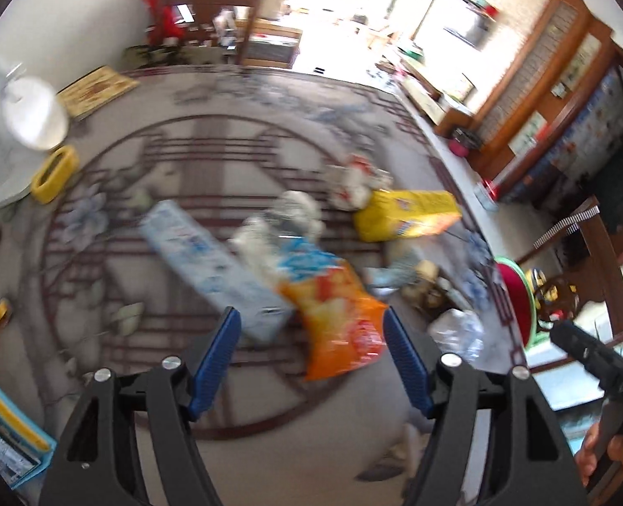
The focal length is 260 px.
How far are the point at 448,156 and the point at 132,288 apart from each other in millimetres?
2596

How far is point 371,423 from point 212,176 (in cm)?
33.2

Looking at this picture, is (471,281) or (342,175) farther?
(471,281)

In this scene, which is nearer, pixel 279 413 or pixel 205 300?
pixel 279 413

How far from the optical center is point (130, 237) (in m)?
0.230

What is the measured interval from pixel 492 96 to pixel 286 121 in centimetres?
262.2

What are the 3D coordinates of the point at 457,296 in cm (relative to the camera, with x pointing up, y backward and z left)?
(-5.0, -25.2, -16.1)

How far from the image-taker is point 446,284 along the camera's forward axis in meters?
0.258

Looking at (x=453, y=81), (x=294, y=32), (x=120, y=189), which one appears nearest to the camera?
(x=120, y=189)

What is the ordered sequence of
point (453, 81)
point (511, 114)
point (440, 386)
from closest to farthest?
1. point (440, 386)
2. point (511, 114)
3. point (453, 81)

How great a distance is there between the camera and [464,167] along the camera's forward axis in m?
2.102

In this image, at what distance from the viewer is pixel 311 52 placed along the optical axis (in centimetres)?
258.8

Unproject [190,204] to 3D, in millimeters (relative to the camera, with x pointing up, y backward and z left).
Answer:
(54, -270, 139)

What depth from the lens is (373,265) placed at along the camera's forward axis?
0.296m

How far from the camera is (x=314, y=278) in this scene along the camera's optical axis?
0.639ft

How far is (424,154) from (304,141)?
0.263 m

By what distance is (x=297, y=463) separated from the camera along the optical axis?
17.3 centimetres

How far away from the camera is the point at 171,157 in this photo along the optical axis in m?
0.295

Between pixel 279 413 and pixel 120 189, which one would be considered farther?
pixel 120 189

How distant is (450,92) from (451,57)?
1.977ft

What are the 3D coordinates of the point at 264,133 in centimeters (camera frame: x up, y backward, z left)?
(18.2, -36.3, 7.2)

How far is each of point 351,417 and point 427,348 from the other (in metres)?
0.173

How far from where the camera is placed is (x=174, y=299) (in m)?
0.217
